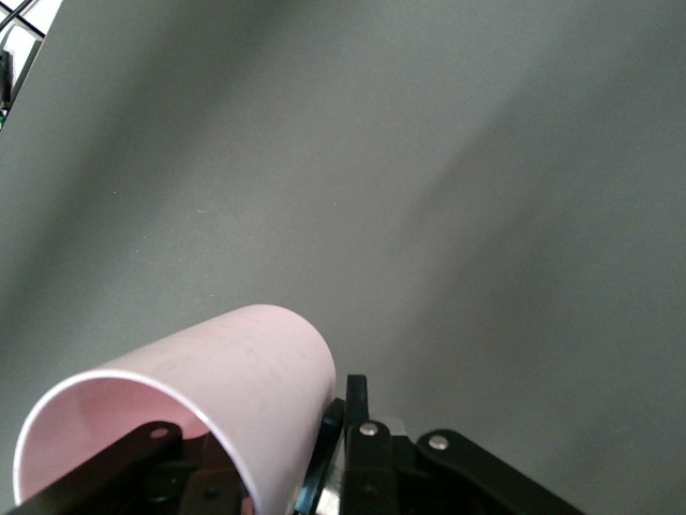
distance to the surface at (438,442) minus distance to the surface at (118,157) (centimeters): -36.2
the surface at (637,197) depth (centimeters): 44.2
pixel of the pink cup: (252,366)
